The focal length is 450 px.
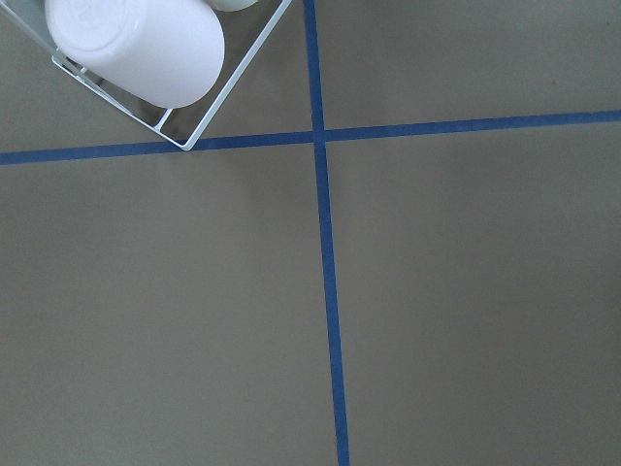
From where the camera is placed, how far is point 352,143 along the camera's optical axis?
0.38m

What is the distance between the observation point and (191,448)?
1.229ft

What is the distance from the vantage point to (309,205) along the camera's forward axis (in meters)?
0.38

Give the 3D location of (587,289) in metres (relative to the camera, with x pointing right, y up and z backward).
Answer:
(0.235, -0.046, -0.382)

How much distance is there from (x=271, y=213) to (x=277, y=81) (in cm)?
11.3

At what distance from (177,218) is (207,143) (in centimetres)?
6.9

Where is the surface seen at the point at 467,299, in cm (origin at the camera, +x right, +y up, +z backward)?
(13.2, -5.4, -38.1)

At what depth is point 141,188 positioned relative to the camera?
380 millimetres

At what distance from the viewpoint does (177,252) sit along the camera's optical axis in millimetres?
379

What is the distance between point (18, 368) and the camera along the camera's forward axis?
0.38m

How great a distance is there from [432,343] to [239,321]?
0.535ft

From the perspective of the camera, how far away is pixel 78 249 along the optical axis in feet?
1.24

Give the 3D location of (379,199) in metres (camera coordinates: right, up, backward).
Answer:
(0.058, 0.031, -0.383)

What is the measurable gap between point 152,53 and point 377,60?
0.21 m

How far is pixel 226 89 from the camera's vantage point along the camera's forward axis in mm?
380

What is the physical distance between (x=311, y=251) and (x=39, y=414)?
264 millimetres

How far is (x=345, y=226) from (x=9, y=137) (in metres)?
0.29

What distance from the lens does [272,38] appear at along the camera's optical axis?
385 millimetres
